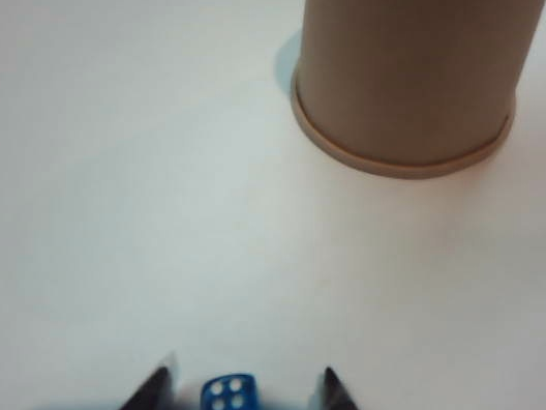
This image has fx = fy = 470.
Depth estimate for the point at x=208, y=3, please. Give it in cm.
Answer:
18.8cm
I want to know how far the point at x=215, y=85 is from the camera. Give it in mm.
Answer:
162mm
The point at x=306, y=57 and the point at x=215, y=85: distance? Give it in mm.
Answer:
40mm
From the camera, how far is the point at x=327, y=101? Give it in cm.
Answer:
13.4cm
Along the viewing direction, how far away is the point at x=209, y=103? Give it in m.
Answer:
0.158m
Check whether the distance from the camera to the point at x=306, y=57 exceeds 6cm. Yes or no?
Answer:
yes
